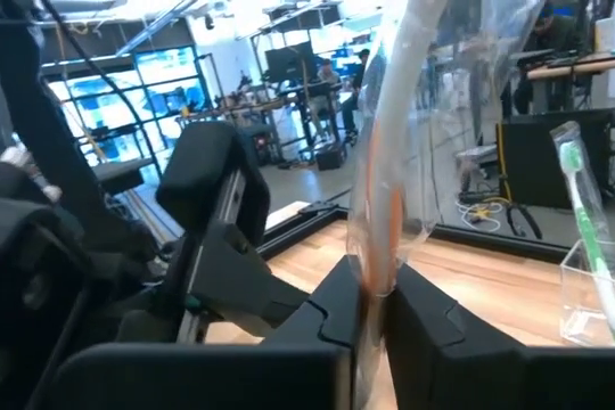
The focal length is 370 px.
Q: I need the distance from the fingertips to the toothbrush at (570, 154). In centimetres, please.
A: 32.9 cm
